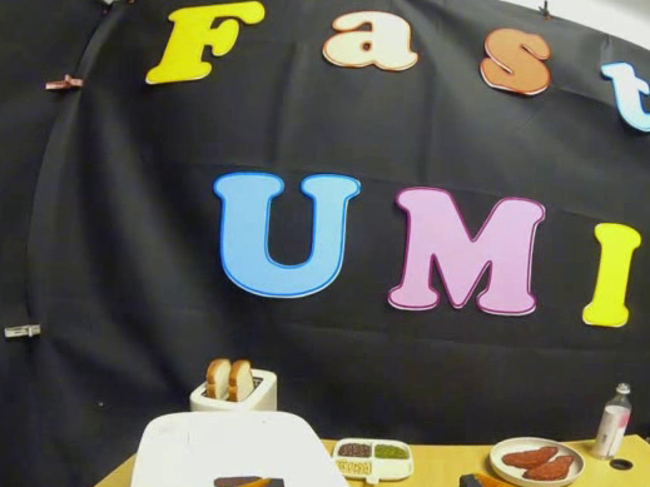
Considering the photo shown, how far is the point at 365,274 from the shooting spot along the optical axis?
86.9 cm

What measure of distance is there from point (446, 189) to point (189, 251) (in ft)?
1.989

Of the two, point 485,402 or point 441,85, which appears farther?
point 441,85

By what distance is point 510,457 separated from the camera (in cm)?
61.1

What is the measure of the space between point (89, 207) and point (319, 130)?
1.968ft

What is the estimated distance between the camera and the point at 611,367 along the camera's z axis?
741 millimetres

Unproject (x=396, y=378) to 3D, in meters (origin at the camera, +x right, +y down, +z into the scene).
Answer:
(0.156, 0.338, 0.826)

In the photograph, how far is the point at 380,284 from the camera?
2.833ft

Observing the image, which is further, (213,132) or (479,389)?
(213,132)

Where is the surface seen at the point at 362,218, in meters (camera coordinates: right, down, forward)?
(0.082, -0.064, 0.888)

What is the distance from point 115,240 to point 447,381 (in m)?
0.859

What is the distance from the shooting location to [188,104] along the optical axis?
36.17 inches

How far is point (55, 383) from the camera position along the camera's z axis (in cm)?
77.7

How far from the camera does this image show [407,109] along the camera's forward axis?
0.893 metres

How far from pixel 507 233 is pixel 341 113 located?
1.635ft

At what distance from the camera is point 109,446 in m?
0.799

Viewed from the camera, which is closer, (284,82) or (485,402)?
(485,402)

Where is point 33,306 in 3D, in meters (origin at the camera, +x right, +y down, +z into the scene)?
(-0.725, 0.136, 0.785)

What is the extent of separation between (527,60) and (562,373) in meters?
0.914

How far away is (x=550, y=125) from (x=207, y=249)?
89.5 cm

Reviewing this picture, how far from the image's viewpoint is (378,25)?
0.918 metres
